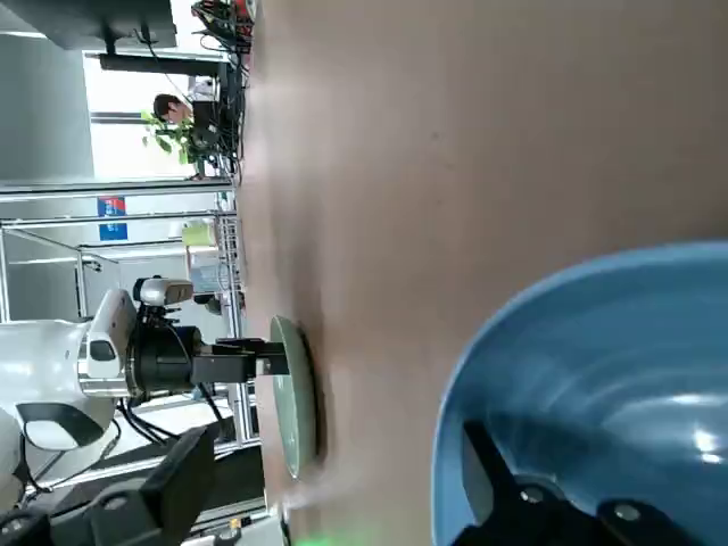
- camera range gap the spot at pixel (295, 283) over the spot at pixel (549, 162): 43.0 centimetres
- depth to the spot at pixel (94, 438): 46.1 centimetres
- foreground pick, the spot at pixel (325, 361) vs the spot at pixel (586, 85): the spot at pixel (586, 85)
- measured depth of the spot at pixel (313, 470): 55.8 centimetres
